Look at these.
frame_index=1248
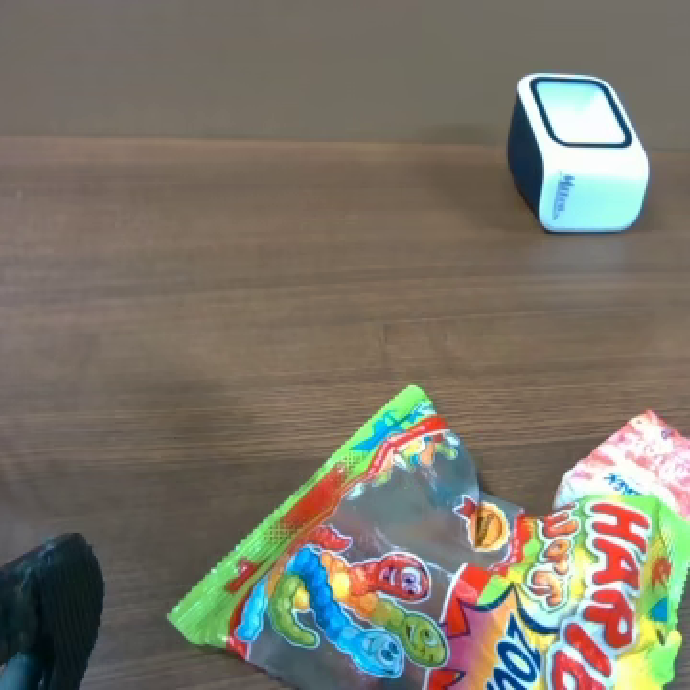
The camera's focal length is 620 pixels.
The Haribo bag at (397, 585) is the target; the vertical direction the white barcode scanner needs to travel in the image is down.
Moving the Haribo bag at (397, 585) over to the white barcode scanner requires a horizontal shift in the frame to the right.
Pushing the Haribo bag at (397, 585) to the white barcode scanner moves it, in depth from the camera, farther
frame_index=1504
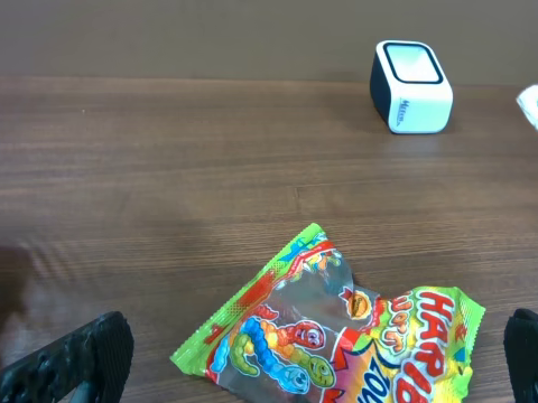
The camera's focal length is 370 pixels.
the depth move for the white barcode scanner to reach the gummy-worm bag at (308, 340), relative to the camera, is closer
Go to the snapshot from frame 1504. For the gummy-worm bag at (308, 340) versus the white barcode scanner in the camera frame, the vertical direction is down.
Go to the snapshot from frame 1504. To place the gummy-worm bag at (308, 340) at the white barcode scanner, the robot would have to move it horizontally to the right in the image.
